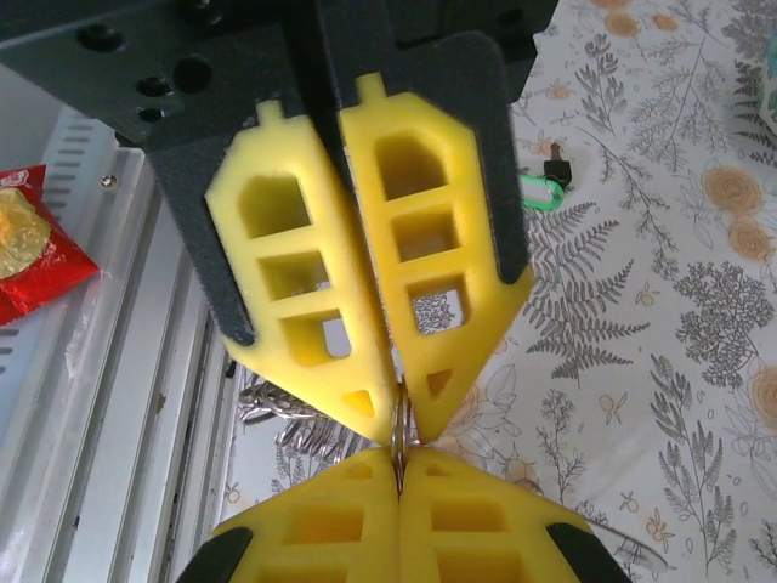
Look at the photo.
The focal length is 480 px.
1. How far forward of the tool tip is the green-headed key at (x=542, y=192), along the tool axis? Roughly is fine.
24 centimetres
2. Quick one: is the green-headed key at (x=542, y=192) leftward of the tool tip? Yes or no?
no
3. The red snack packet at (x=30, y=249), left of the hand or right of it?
left
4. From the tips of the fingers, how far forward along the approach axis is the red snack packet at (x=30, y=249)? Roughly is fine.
18 centimetres
